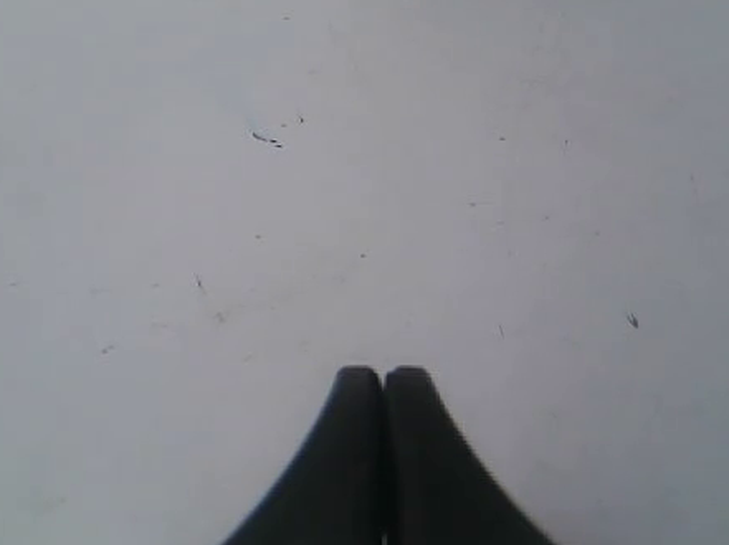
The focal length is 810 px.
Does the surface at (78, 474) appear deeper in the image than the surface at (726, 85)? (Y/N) N
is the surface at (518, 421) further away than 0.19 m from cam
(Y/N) Y
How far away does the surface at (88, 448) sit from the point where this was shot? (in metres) 0.249 m
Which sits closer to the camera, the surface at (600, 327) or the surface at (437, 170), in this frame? the surface at (600, 327)
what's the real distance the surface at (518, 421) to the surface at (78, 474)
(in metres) 0.130 m
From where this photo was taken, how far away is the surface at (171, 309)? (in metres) 0.275 m
